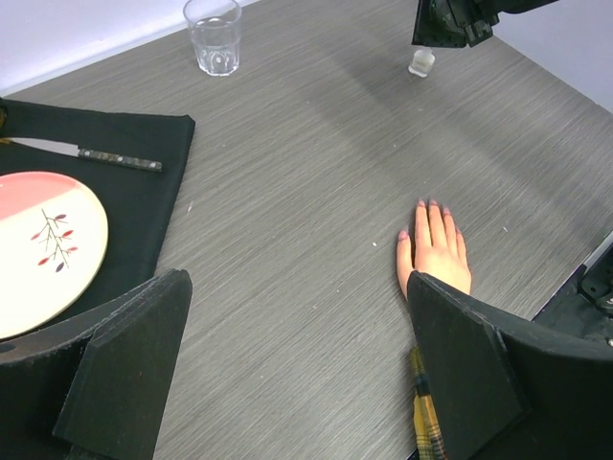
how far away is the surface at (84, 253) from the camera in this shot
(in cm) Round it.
42 cm, roughly.
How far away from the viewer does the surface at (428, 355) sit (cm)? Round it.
It's roughly 13 cm from the lens.
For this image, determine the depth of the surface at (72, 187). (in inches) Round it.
Close to 18 in.
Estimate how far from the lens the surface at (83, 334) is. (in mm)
About 84 mm from the camera.
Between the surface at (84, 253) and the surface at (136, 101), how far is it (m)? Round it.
0.26 m
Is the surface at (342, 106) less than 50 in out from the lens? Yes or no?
yes
